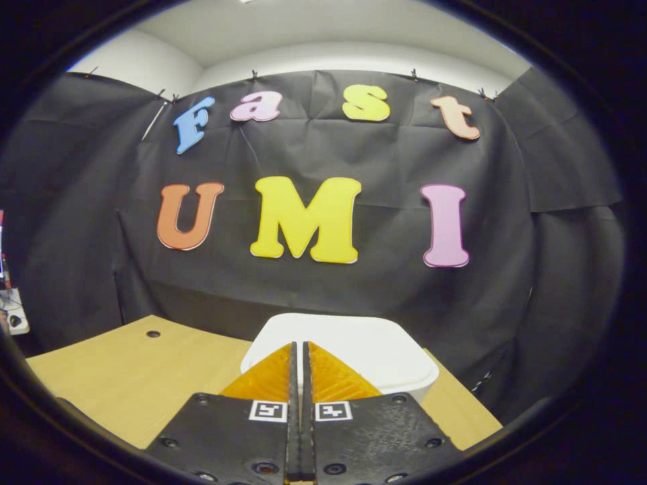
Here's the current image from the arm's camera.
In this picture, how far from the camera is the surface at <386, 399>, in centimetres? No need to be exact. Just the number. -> 7
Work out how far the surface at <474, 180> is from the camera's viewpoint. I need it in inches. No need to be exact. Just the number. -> 23
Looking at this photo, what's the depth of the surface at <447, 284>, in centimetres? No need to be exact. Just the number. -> 61
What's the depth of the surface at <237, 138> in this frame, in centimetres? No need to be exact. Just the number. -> 71
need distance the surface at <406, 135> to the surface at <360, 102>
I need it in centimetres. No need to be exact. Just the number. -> 25
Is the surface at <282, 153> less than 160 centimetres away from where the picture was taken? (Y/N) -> Y
